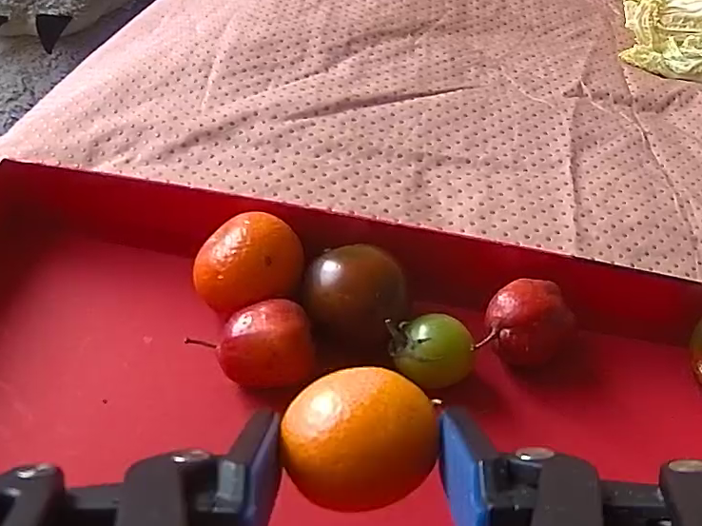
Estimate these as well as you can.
Would a 4 cm slot accommodate the green tomato at 431,348 widthwise?
Answer: Yes.
Before I do anything, I need to know how wide the red fruit at 532,322 is. Measure in cm.
Answer: 3.0 cm.
Camera distance of the red fruit at 532,322? Measure in cm.
Answer: 24.0 cm.
Give me the depth of the red tray. Measure in cm.
Answer: 24.1 cm.
